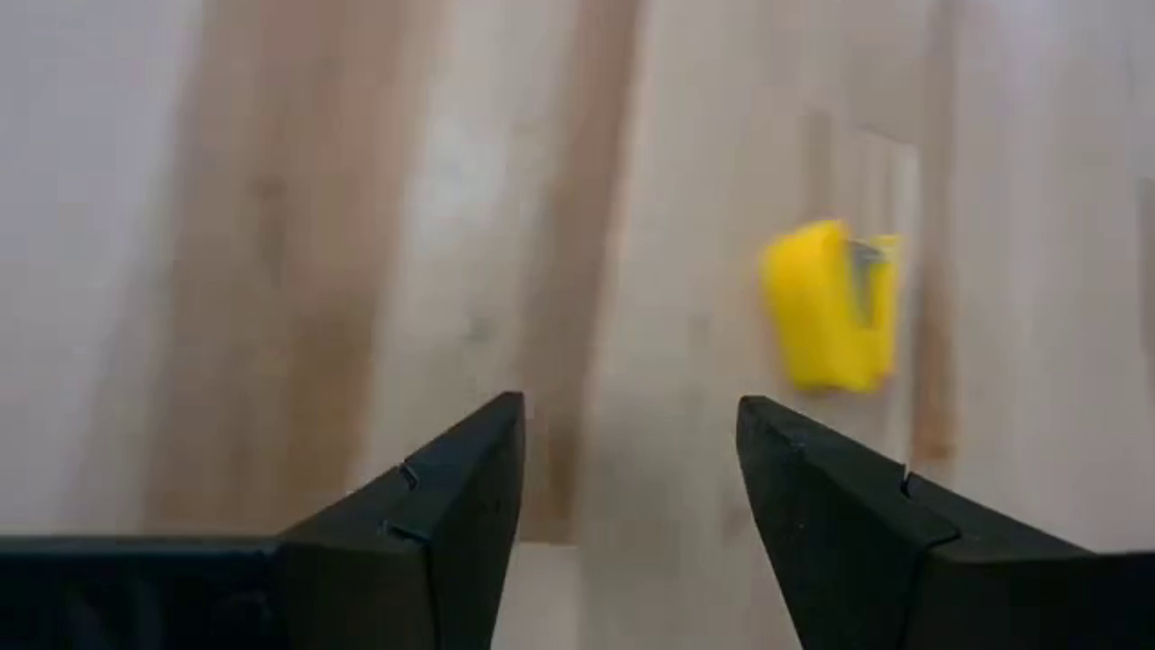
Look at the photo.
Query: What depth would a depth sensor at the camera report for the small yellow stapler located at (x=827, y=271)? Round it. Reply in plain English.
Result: Along the camera's viewing axis, the small yellow stapler located at (x=827, y=271) is 0.13 m out.
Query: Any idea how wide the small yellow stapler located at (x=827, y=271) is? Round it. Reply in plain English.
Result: Width-wise, the small yellow stapler located at (x=827, y=271) comes in at 0.03 m.
